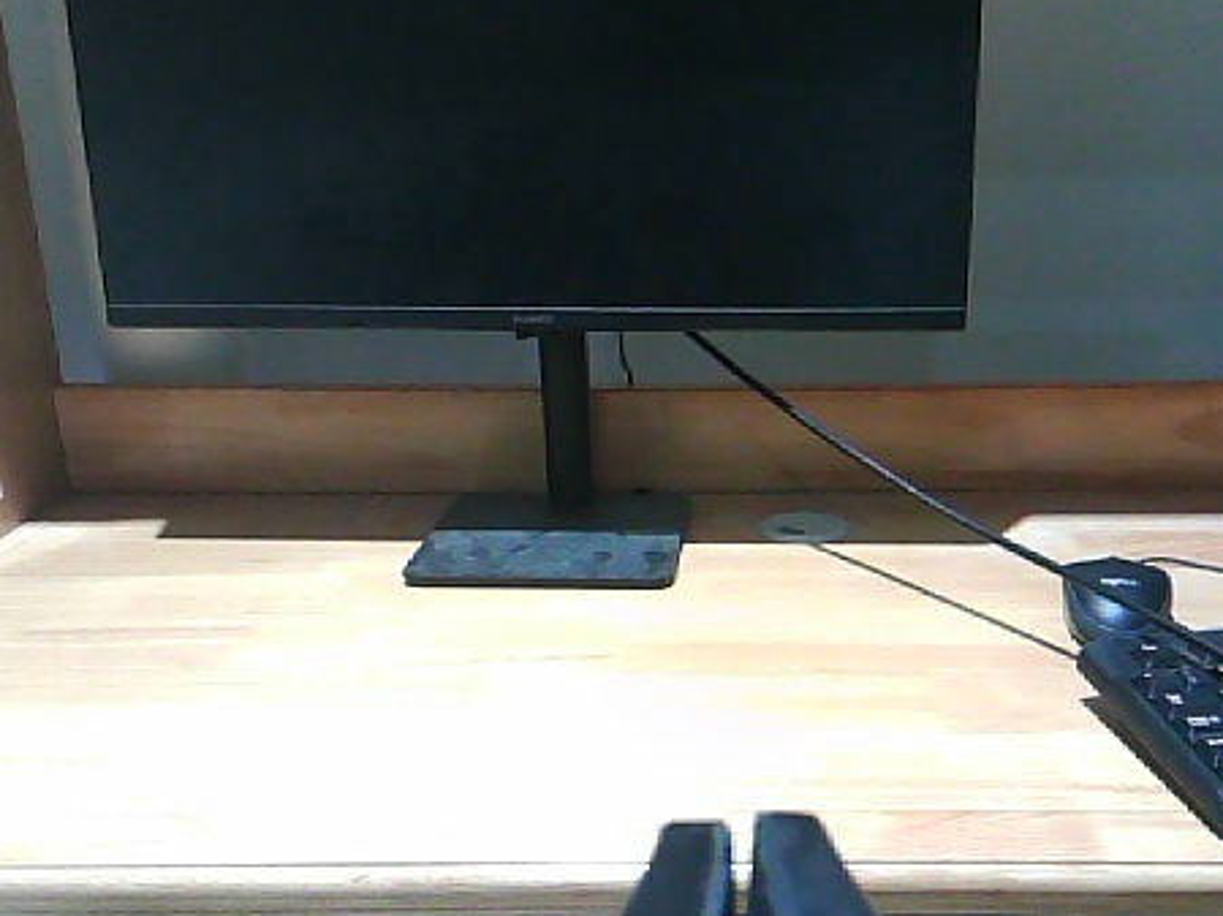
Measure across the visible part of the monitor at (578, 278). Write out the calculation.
Physical span ~ 53.6 cm
Edges: (99, 278), (966, 278)
Span in pixels = 966 - 99 = 867 px
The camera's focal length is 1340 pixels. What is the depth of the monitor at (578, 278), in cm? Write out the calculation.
Depth = focal length * physical span / span in pixels = 1340 * 53.6 / 867 = 82.8 cm
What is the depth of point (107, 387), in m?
1.024
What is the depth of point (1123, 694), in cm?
65.9
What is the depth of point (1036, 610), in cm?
82.7
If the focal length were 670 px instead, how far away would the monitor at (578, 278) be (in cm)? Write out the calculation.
Depth = focal length * physical span / span in pixels = 670 * 53.6 / 867 = 41.4 cm
